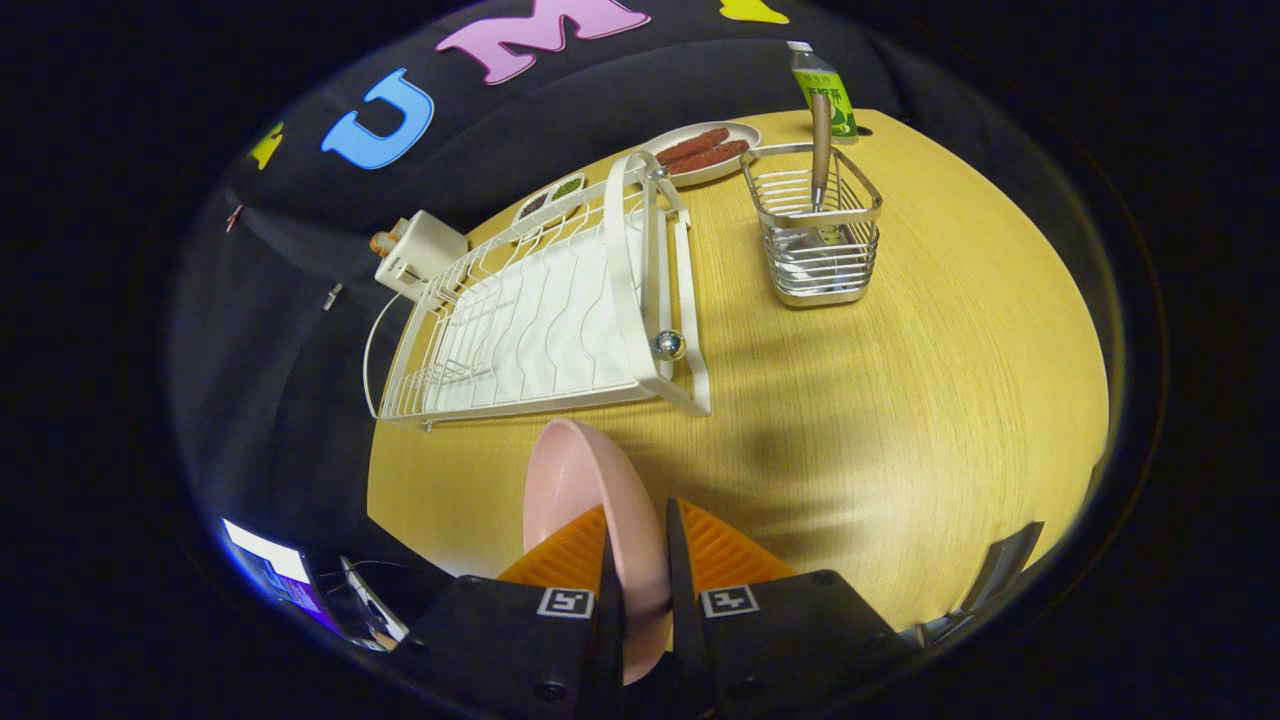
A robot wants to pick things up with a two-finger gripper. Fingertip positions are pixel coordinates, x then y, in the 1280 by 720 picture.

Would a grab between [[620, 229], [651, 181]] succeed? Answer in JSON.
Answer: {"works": false, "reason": "too_narrow"}

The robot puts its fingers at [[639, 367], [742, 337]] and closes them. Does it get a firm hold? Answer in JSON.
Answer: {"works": false, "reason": "off_balance"}

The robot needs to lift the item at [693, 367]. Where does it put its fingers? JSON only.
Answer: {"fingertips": [[603, 248], [670, 222]]}

